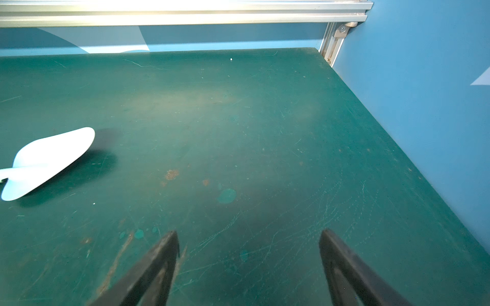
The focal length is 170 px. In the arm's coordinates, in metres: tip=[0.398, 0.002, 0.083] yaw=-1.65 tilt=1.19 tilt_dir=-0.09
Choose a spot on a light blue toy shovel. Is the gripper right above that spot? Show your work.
Light blue toy shovel: pixel (50, 153)
Going straight down, the gripper lands at: (241, 260)
Offset right in the image ~ -0.213 m
Offset up in the image ~ 0.091 m
Image right, in the arm's axes = (cos(yaw), sin(yaw)) = (cos(-1.65), sin(-1.65)) = (-0.079, -0.997)
Image up, in the arm's axes = (-sin(yaw), cos(yaw)) = (0.997, -0.079)
Move = offset right * image right + offset up * image up = -0.213 * (-0.079, -0.997) + 0.091 * (0.997, -0.079) = (0.108, 0.205) m
Target = tip + move = (0.398, 0.002) + (0.108, 0.205) = (0.506, 0.207) m
Distance to move = sqrt(0.108**2 + 0.205**2) = 0.232 m
Lined up (within 0.02 m)? 0.232 >= 0.02, so no
